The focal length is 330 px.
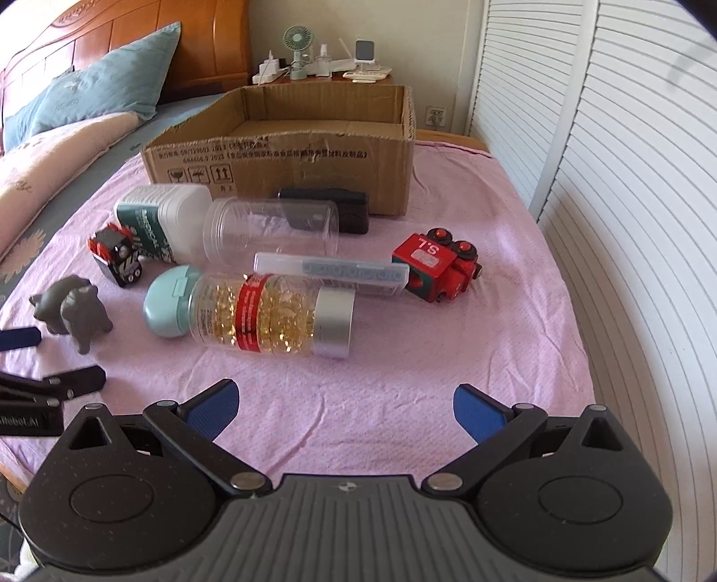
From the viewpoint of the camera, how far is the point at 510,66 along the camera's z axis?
2.307 feet

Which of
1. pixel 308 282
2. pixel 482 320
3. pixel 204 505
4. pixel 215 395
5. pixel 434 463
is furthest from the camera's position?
pixel 482 320

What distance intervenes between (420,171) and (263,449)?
33.4cm

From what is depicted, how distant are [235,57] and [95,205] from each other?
0.92 metres

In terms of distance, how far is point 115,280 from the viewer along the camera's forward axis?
0.23m

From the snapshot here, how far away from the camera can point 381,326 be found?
0.22m

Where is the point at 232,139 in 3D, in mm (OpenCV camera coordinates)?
(-96, -141, 243)

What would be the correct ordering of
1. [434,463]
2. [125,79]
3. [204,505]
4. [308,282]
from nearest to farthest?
1. [204,505]
2. [434,463]
3. [308,282]
4. [125,79]

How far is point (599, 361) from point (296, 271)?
1.528ft

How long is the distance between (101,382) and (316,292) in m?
0.16

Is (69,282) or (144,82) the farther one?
(144,82)

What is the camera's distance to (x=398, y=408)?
17.9cm

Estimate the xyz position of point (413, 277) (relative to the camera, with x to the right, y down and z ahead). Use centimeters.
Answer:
(4.6, -2.1, 22.4)

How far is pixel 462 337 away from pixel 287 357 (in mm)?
112

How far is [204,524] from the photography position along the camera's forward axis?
43 mm

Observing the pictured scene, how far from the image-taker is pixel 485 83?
0.93 m

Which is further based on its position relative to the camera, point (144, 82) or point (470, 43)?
point (470, 43)

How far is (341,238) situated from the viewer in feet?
0.90

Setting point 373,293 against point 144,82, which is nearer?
point 373,293

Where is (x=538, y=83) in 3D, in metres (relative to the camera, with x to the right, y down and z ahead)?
(0.463, -0.540, 0.570)

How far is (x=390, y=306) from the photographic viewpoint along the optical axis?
228 mm

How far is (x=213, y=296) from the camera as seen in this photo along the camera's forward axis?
175 mm

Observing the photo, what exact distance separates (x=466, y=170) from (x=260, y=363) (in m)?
0.33
